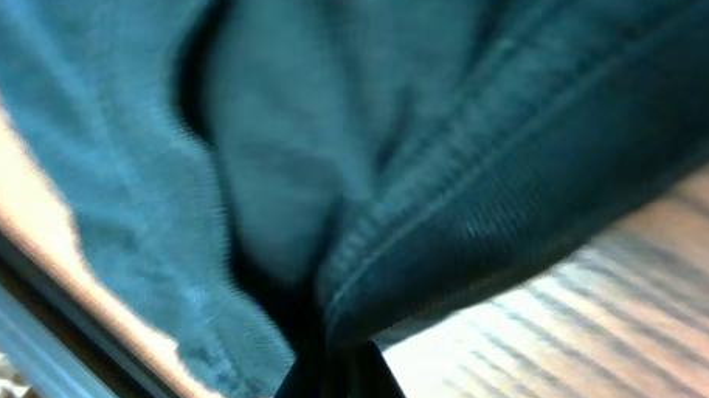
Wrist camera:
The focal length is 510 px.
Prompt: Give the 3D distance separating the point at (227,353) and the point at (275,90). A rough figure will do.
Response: 7 centimeters

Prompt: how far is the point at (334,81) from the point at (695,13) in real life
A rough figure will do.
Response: 5 centimeters

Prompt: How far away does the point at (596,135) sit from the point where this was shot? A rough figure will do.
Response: 8 centimeters

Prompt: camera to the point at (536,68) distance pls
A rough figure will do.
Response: 7 centimeters

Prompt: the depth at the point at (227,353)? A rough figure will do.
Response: 13 centimeters

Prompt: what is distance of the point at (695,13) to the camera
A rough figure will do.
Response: 7 centimeters

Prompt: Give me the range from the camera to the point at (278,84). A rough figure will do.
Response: 9 centimeters

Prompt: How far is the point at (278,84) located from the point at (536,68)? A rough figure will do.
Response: 4 centimeters

